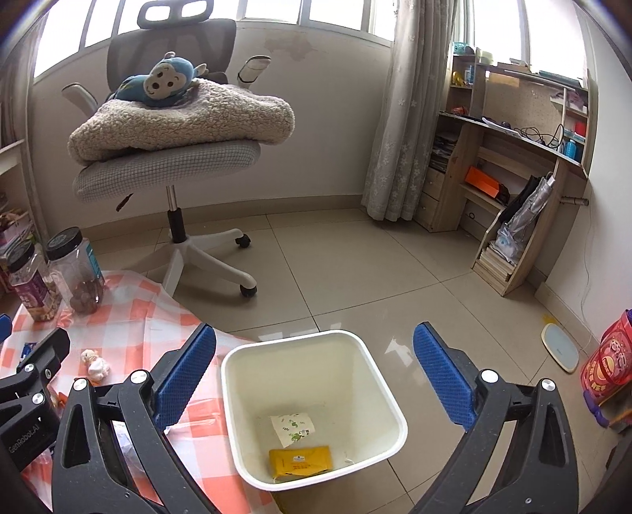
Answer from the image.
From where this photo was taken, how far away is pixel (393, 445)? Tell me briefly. Its depth is about 23.9 centimetres.
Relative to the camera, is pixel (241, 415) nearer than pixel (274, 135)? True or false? true
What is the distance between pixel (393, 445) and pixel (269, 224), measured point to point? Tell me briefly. Close to 112.9 centimetres.
